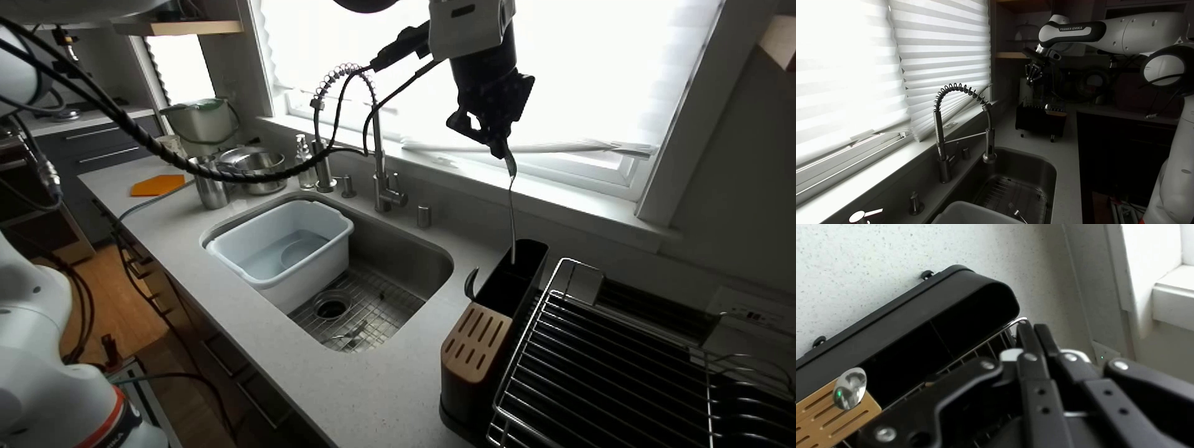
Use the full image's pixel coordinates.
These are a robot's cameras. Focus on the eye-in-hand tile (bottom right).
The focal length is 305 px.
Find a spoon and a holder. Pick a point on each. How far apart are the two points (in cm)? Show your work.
Spoon: pixel (850, 387), depth: about 28.7 cm
Holder: pixel (907, 315), depth: about 37.0 cm
Offset in the image plane: about 7.5 cm
Depth offset = 37.0 - 28.7 = 8.3 cm
Straight-line distance = sqrt(offset in the image plane^2 + depth offset^2) = sqrt(7.5^2 + 8.3^2) = 11.2 cm
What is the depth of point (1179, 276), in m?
0.479
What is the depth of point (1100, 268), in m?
0.558
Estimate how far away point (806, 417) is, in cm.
30.6
